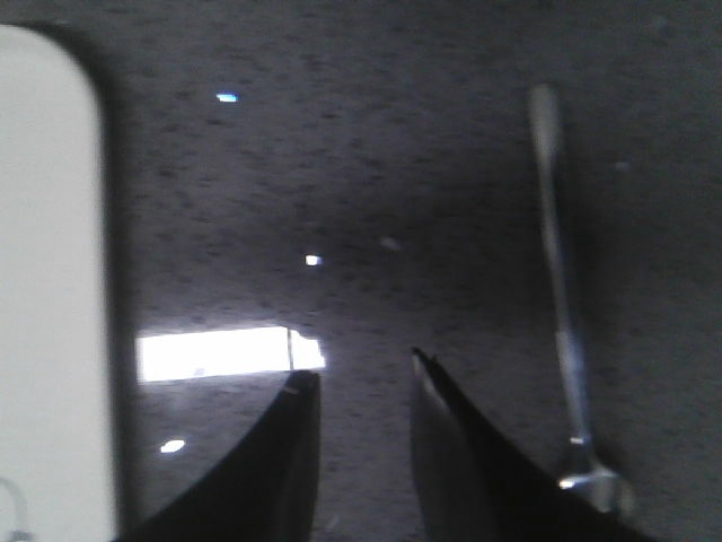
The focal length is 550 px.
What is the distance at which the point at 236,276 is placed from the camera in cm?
20.5

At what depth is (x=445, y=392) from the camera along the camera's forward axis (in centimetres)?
9.9

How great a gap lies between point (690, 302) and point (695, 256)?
17 millimetres

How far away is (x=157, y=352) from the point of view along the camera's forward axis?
0.676 ft

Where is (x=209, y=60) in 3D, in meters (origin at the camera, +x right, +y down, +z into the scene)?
(-0.052, -0.070, 0.197)

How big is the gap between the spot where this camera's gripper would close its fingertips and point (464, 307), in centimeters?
10.0

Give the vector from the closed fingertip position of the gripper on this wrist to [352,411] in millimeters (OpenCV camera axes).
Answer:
(-5, 26, 94)

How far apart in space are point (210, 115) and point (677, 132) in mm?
169

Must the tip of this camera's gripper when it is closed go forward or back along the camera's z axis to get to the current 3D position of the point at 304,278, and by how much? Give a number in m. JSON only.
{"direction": "forward", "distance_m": 0.089}

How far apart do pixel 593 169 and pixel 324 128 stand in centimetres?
9.9

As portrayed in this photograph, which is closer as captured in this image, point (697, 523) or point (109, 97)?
point (109, 97)

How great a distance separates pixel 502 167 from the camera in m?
0.203

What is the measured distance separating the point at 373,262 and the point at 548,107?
0.276ft

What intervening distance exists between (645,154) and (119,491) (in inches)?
9.10

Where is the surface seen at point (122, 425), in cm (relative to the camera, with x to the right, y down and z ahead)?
(-8.7, 6.2, 20.8)

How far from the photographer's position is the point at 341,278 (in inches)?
8.10

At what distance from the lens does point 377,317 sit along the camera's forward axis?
207 millimetres

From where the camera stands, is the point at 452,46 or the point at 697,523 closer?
the point at 452,46

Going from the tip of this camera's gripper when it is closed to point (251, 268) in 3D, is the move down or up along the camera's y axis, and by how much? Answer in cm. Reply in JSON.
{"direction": "up", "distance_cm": 2.8}

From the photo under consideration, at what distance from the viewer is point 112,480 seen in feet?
0.675

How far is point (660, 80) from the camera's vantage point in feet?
0.662

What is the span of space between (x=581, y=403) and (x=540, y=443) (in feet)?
0.071

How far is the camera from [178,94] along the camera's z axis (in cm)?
19.8

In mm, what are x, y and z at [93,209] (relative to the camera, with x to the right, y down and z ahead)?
(-94, -17, 199)

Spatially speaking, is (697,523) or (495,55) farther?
(697,523)
